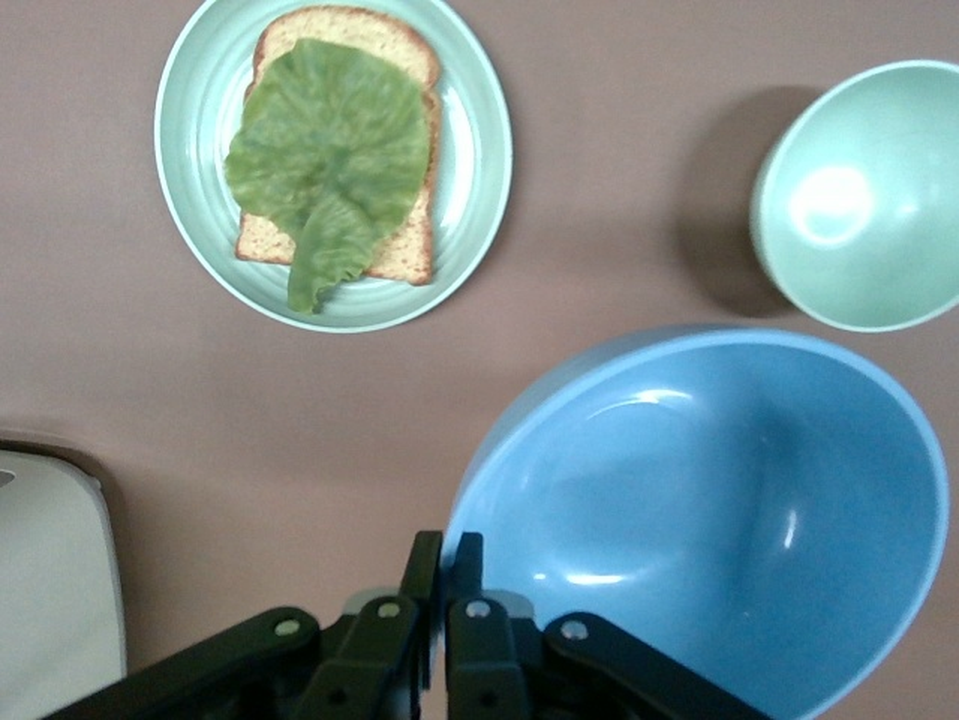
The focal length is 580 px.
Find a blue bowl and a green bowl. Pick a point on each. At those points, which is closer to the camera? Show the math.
Blue bowl: at (730, 491), depth: about 19.1 cm
Green bowl: at (857, 186), depth: about 34.0 cm
Comparison: 19.1 < 34.0
Answer: blue bowl
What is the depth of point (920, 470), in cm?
14.4
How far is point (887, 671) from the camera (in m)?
0.440
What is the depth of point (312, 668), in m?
0.108
